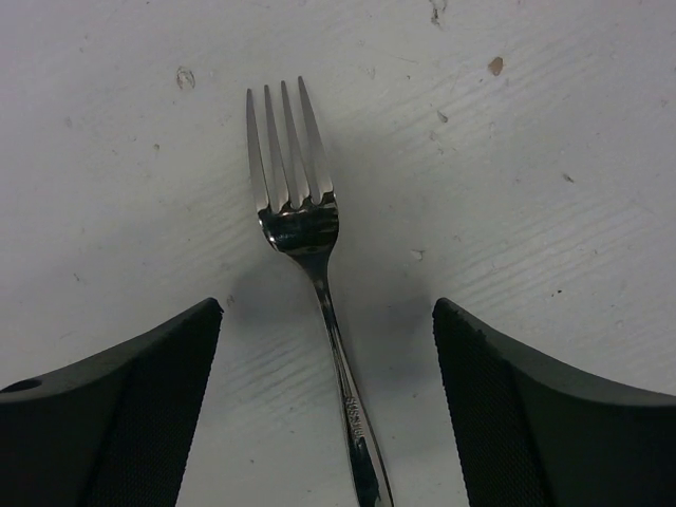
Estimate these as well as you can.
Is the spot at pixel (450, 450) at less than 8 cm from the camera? No
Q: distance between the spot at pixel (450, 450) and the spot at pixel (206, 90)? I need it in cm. ~16.8 cm
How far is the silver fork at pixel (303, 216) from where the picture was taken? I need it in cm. ~13.9 cm
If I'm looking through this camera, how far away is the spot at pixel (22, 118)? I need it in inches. ~5.8 in
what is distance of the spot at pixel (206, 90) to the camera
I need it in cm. ~14.3 cm
